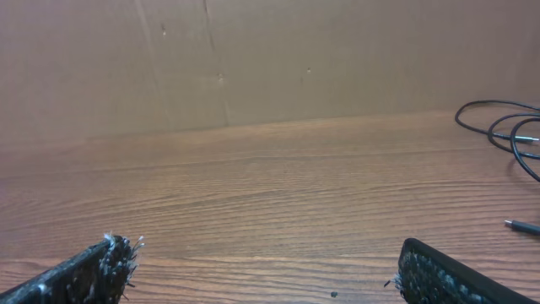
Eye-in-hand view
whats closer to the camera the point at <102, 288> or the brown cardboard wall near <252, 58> The point at <102, 288>
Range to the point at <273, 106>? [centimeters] 62.8 centimeters
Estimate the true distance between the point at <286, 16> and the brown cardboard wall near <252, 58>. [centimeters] 10.7 centimeters
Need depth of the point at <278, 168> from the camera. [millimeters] 466 millimeters
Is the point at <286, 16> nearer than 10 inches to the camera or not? No
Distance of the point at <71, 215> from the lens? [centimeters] 42.5 centimeters
